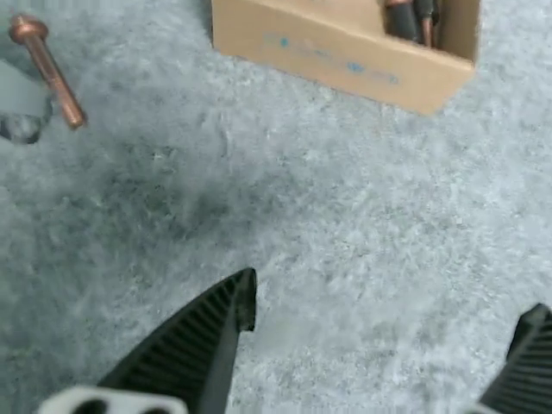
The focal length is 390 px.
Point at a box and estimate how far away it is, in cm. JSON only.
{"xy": [334, 43], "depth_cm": 22.2}
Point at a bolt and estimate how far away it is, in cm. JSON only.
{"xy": [28, 30], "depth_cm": 22.3}
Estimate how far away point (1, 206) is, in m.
0.20
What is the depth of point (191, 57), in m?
0.25
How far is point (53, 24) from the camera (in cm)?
23.9
